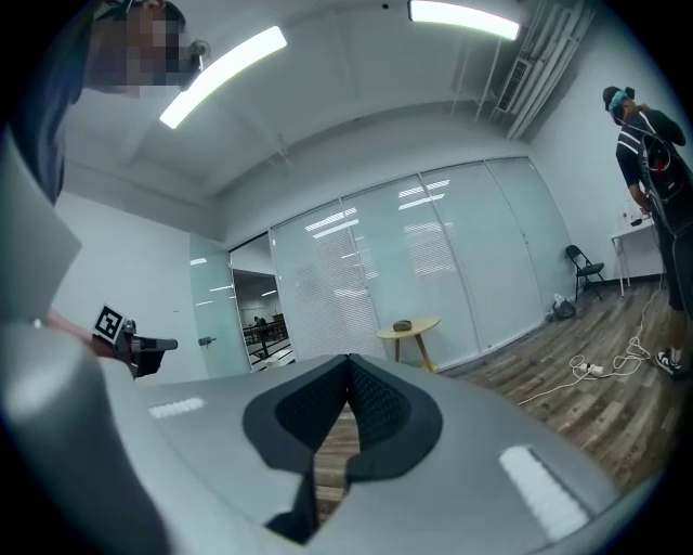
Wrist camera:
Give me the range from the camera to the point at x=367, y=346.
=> 190.5 cm
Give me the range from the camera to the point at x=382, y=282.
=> 193.3 cm
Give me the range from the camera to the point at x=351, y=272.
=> 202.2 cm
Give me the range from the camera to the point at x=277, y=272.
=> 225.2 cm
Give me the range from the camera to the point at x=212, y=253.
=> 220.6 cm
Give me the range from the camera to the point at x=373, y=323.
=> 191.4 cm
